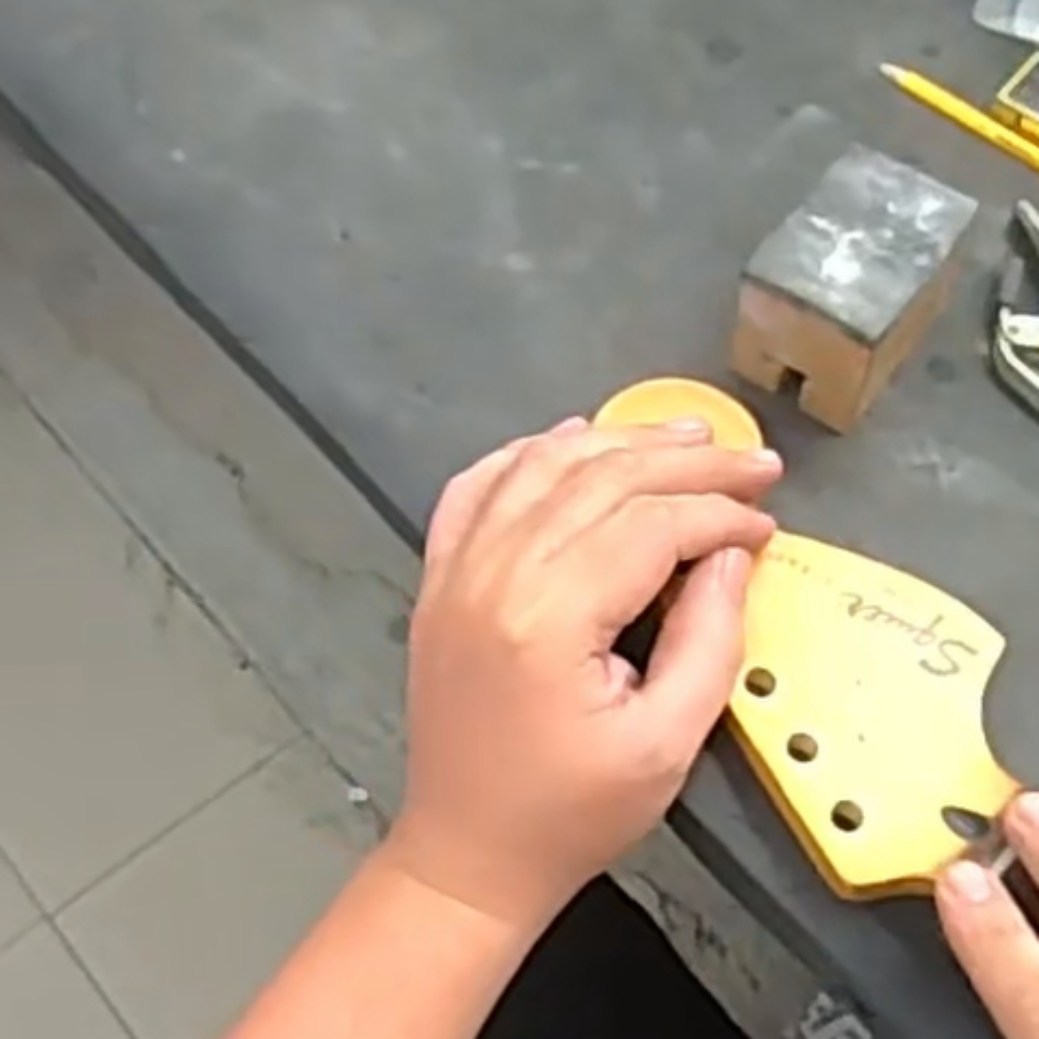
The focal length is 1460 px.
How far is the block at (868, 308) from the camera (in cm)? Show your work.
Endpoints: (928, 175), (800, 412)
True span ≈ 9.2 cm
Span in pixels = sqrt((928 - 800)^2 + (412 - 175)^2) = 269 px
Depth = focal length * true span / span in pixels = 1460 * 9.2 / 269 = 49.9 cm
